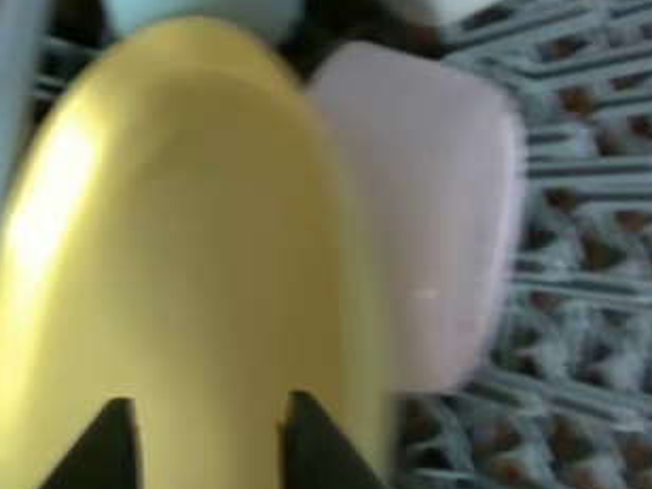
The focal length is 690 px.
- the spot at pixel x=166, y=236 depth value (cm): 15
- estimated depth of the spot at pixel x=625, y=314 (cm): 42
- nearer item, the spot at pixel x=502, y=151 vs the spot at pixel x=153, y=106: spot at pixel x=153, y=106
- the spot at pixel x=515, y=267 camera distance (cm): 38
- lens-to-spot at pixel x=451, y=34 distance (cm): 35
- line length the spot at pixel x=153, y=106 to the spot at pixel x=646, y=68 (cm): 35
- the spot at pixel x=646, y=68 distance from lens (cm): 42
